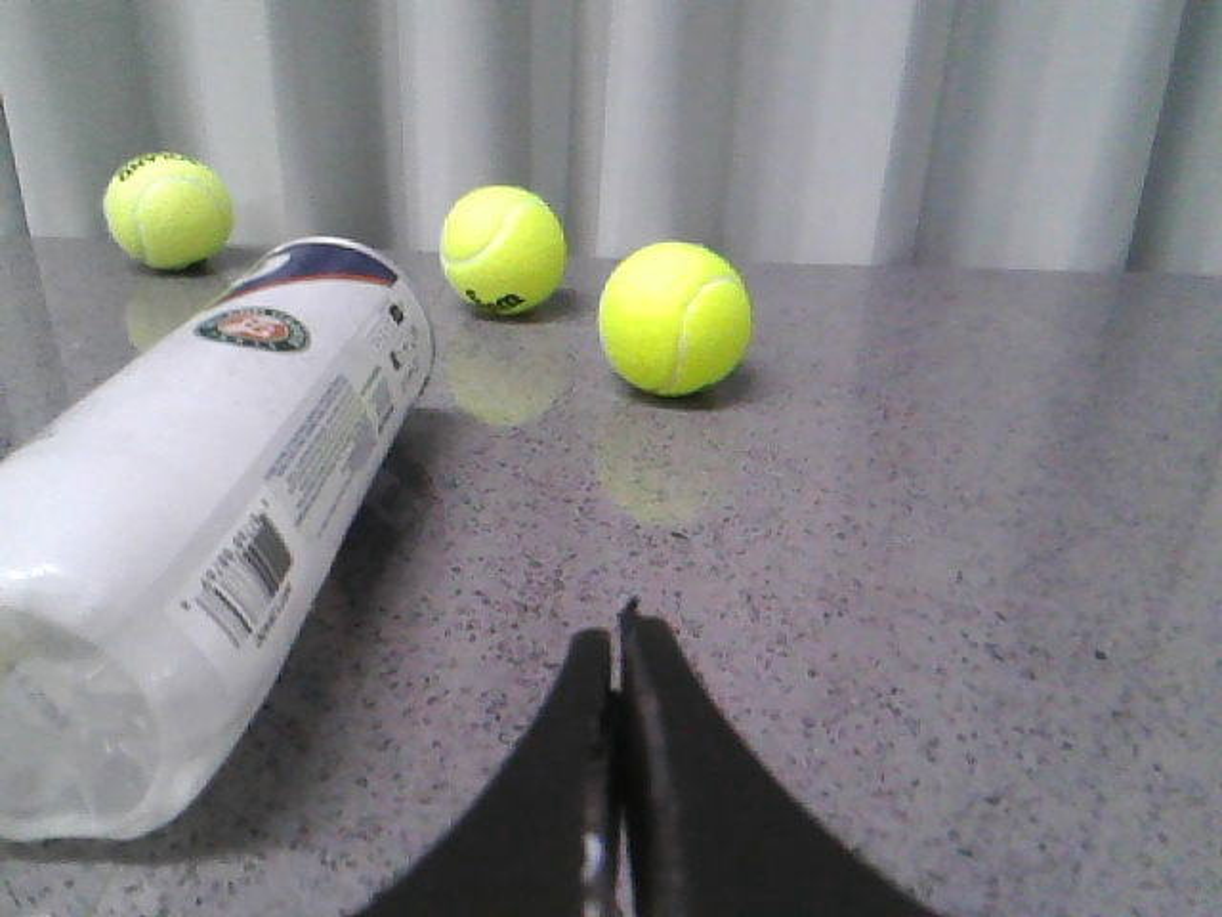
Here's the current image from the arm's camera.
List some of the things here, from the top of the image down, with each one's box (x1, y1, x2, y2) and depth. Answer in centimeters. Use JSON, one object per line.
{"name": "yellow tennis ball", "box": [103, 151, 235, 269], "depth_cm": 53.2}
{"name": "yellow tennis ball", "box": [439, 185, 567, 315], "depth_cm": 48.5}
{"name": "white cylindrical bottle", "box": [0, 239, 433, 841], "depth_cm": 18.5}
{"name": "yellow tennis ball", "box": [600, 241, 752, 397], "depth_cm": 38.7}

